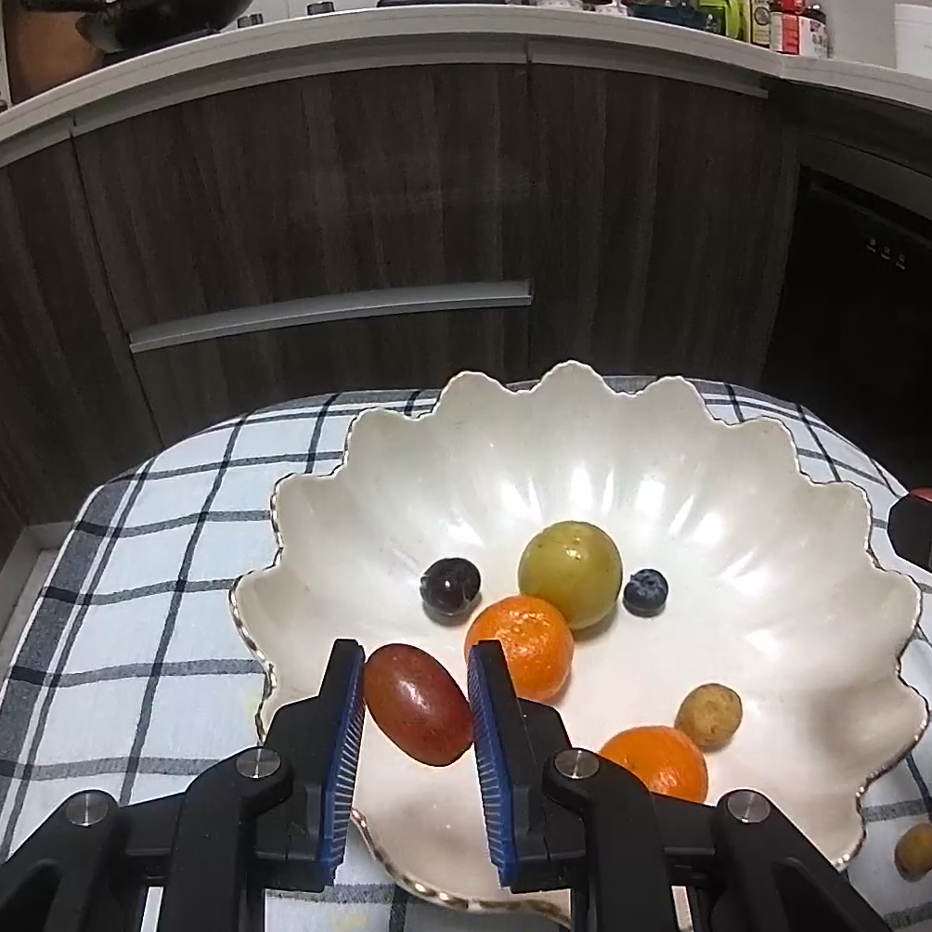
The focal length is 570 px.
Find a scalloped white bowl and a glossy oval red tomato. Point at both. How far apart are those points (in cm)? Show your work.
Scalloped white bowl: pixel (785, 611), depth ≈ 22.9 cm
Glossy oval red tomato: pixel (414, 699), depth ≈ 10.3 cm
Offset in the image plane ≈ 17.8 cm
Depth offset = 22.9 - 10.3 = 12.6 cm
Total distance = sqrt(offset in the image plane^2 + depth offset^2) = sqrt(17.8^2 + 12.6^2) = 21.8 cm
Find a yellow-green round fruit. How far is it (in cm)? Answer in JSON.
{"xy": [569, 565], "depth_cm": 22.9}
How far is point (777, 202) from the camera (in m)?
0.619
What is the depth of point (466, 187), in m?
0.635
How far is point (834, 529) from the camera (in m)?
0.219
